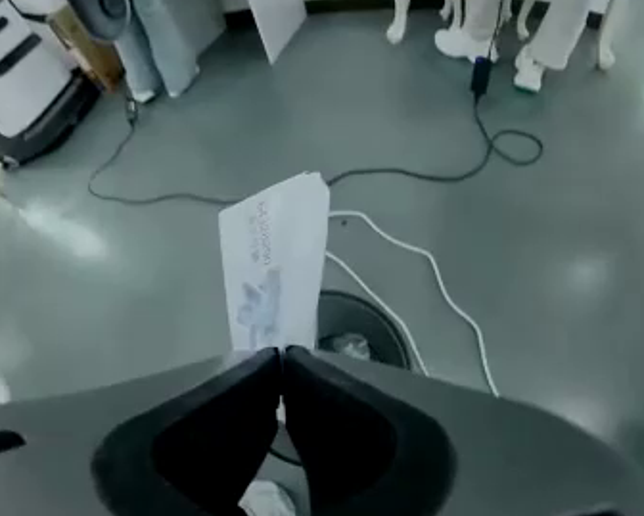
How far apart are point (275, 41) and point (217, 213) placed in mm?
958

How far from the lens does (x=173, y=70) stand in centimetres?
113.0

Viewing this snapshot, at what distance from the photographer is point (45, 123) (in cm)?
114.9

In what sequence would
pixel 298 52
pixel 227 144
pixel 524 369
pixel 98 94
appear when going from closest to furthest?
pixel 524 369 → pixel 227 144 → pixel 298 52 → pixel 98 94

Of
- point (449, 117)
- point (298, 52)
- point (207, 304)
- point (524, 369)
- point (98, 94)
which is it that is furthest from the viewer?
point (98, 94)

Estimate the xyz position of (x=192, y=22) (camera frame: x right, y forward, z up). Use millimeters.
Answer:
(-731, 1235, 1355)

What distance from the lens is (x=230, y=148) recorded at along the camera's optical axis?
960mm

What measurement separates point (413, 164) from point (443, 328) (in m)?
0.46

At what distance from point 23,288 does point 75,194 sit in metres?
0.49

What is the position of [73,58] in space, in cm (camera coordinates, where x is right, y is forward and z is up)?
(-166.6, 124.3, 130.1)

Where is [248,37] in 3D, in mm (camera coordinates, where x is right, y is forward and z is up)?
(-416, 1377, 1301)

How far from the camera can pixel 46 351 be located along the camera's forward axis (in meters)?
0.74

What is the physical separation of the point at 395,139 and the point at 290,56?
0.78m

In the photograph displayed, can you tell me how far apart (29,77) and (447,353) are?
2325mm

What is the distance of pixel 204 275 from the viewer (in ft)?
2.50

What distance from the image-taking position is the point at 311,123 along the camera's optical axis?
942mm

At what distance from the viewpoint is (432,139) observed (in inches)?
32.54

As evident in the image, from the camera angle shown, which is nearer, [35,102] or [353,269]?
[353,269]

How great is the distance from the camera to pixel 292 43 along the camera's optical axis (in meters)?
1.24

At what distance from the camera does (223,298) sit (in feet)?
2.38

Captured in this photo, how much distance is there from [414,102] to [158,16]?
118.7 centimetres

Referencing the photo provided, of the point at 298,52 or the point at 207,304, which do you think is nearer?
the point at 207,304

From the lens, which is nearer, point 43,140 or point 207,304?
point 207,304
